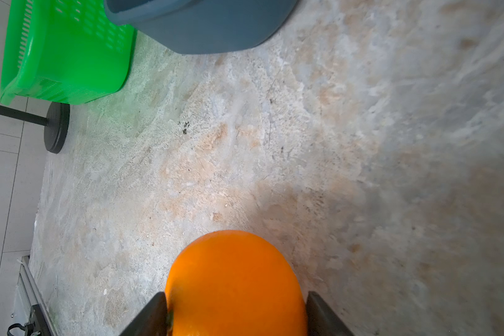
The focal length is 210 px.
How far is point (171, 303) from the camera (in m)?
0.085
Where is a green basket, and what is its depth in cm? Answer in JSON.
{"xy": [68, 51], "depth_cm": 22.2}
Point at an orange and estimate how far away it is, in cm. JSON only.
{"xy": [235, 301], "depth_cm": 7.6}
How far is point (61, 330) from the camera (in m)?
0.345
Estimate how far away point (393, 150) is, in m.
0.100
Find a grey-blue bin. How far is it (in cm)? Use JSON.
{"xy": [204, 19], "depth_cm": 12.3}
